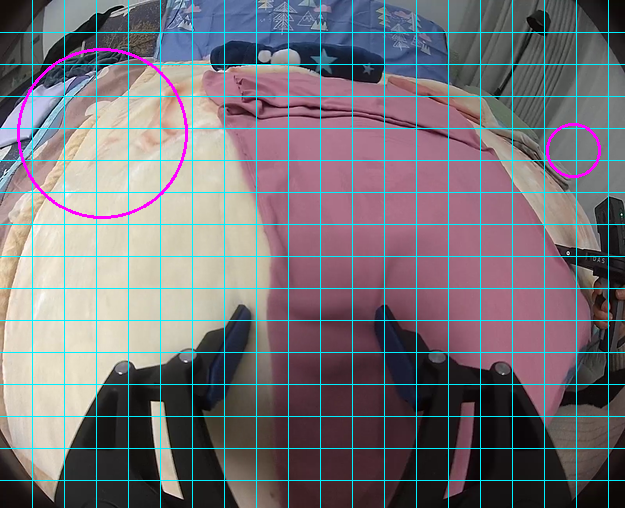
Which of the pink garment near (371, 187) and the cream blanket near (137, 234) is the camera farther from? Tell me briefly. The pink garment, by depth.
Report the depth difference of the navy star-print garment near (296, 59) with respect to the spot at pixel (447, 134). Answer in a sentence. My estimate is 0.074 metres.
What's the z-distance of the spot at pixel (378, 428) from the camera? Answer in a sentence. I'd estimate 0.083 metres.
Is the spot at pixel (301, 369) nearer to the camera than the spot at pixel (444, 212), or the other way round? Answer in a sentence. The spot at pixel (301, 369) sits closer.
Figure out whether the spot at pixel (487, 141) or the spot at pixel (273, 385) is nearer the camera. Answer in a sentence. The spot at pixel (273, 385) is the nearer one.
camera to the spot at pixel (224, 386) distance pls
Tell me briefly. Maybe 0.072 metres.
